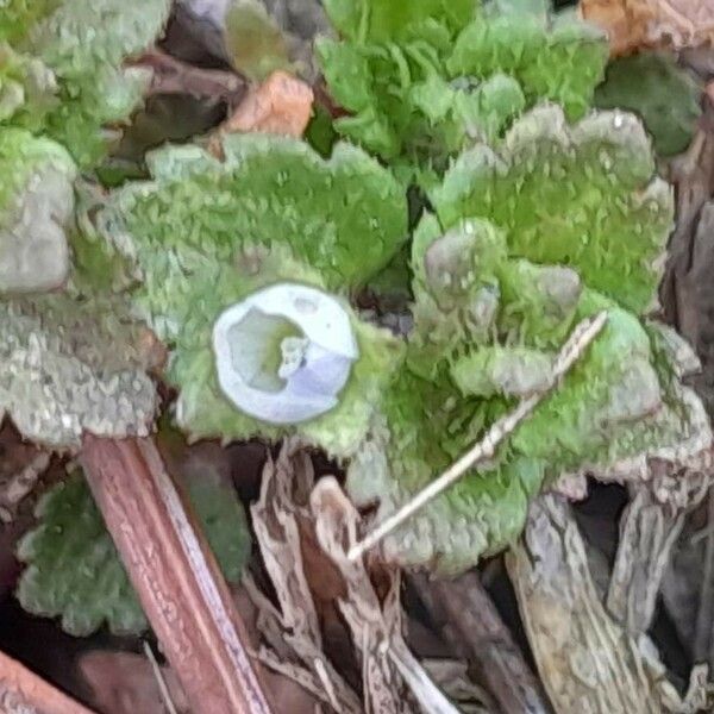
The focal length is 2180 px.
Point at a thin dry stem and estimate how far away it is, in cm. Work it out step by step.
Pixel: (488, 440)
Endpoints: (350, 559), (605, 321)
Size in the image = √((605 − 350)² + (559 − 321)²) = 349 px
True size ≈ 1.2 cm
Depth = focal length × true size / size in the image = 2180 × 1.2 / 349 = 7.5 cm
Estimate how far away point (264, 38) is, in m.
0.09
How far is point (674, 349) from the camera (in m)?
0.08
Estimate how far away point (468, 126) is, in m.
0.08
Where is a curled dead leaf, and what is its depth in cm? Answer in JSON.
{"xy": [270, 110], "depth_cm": 8.2}
